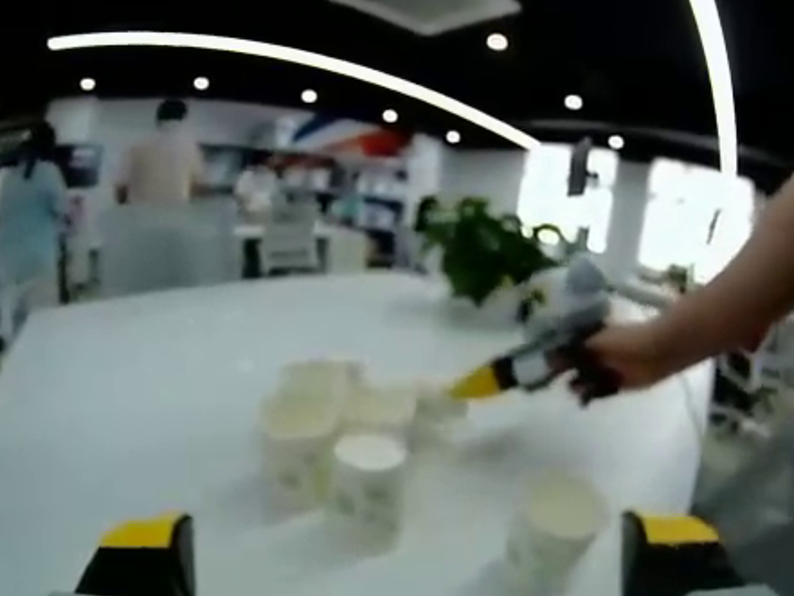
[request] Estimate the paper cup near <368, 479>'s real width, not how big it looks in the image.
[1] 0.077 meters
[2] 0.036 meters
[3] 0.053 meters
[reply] 3
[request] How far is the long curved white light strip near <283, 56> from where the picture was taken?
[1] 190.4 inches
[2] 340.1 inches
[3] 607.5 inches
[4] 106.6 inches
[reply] 4
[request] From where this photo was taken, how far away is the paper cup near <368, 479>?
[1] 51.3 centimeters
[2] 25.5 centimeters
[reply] 2
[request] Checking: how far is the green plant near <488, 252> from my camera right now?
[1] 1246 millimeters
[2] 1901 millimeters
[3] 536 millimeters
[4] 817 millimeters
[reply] 4
